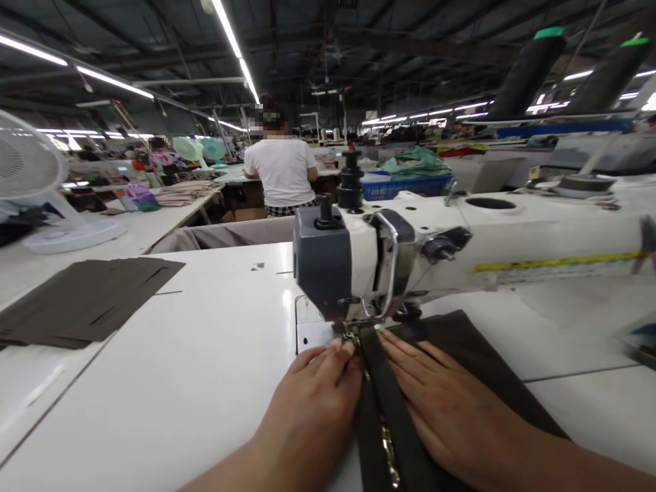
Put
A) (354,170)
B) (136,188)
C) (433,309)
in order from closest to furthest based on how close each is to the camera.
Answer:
(354,170) < (433,309) < (136,188)

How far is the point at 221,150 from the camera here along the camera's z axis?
3578mm

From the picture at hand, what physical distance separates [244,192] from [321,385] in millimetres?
2385

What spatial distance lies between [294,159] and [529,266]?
130.2cm

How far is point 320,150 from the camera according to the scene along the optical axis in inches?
64.84

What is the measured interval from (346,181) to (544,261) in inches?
6.03

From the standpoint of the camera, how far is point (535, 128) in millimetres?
433

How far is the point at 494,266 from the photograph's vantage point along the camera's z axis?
5.78 inches

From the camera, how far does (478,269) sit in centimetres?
14.7

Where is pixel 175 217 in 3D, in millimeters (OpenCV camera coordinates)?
(-699, -172, 955)

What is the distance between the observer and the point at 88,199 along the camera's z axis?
1008 millimetres

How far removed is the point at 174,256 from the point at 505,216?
1.924 feet

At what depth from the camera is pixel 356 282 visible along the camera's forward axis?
14.3cm

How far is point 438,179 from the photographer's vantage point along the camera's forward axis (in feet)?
4.561

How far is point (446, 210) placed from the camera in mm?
145

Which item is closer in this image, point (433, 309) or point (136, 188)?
point (433, 309)

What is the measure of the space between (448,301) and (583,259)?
0.630 feet

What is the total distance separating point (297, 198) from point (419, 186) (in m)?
0.835

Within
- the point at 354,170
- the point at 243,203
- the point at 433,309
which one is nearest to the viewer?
the point at 354,170

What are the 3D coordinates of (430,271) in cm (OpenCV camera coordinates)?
(6.8, 2.3, 14.4)

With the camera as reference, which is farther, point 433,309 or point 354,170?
point 433,309

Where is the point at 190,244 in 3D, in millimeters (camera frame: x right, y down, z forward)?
(-508, -6, 775)
